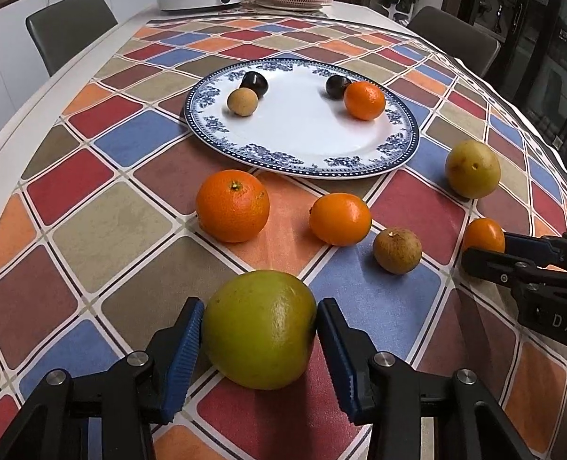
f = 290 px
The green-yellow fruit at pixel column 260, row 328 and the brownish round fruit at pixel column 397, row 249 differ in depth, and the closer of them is the green-yellow fruit.
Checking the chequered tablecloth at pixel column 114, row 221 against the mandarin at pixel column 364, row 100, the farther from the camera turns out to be the mandarin.
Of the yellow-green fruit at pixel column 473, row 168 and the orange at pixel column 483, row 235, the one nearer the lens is the orange.
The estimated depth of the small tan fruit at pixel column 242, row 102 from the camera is 22.6 centimetres.
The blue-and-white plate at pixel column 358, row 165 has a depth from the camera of 19.8 centimetres.
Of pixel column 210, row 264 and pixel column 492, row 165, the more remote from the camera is pixel column 492, row 165.
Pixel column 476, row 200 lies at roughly 21.1 centimetres from the camera.
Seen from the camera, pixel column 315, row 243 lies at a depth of 16.9 centimetres.
